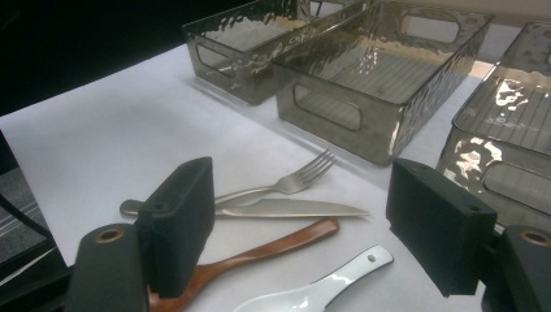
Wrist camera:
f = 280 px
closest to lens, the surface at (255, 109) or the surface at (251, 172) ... surface at (251, 172)
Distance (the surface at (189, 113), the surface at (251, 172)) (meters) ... 0.150
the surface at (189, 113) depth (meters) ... 0.388
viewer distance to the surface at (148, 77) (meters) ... 0.473
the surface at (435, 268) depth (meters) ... 0.077
